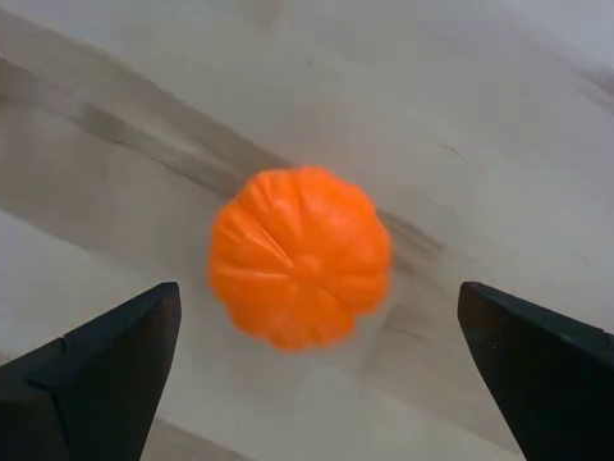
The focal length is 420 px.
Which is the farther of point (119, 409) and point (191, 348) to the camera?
point (191, 348)

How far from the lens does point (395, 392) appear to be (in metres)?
0.149

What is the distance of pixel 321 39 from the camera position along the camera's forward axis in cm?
12.9

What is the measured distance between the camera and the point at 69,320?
0.137 meters

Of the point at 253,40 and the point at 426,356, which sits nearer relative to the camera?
the point at 253,40

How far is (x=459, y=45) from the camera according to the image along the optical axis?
5.22 inches

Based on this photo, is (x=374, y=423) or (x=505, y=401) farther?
(x=374, y=423)

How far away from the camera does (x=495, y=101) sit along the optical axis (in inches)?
5.36

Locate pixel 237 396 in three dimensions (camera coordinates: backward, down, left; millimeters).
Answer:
(-145, 58, 25)

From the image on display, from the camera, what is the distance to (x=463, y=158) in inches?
5.44

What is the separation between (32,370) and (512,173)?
5.55 inches

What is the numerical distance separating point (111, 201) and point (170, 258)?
0.026 m

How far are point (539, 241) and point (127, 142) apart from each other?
141mm

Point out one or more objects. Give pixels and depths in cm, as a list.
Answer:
- orange pumpkin (299, 256): 10.3 cm

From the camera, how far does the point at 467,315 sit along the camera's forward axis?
11.1 cm

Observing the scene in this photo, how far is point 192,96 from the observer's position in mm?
129

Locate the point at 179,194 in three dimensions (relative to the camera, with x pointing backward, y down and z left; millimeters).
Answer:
(-134, -12, 41)

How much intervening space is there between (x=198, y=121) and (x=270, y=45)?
32 millimetres
